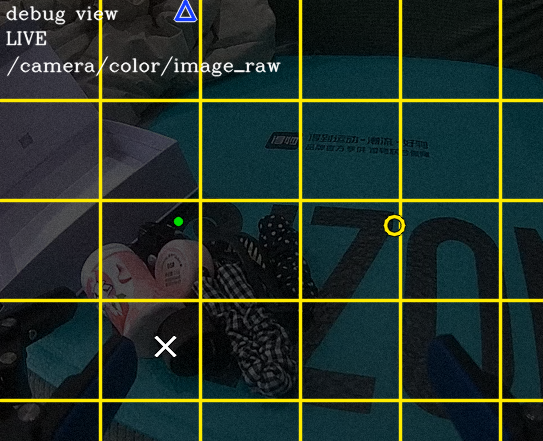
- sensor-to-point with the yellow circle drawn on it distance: 11.0 inches
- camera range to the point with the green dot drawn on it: 13.2 inches
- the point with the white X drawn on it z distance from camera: 7.8 inches
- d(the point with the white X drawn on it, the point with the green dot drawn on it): 6.3 inches
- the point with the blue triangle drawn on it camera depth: 19.0 inches
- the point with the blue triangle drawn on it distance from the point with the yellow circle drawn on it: 18.7 inches
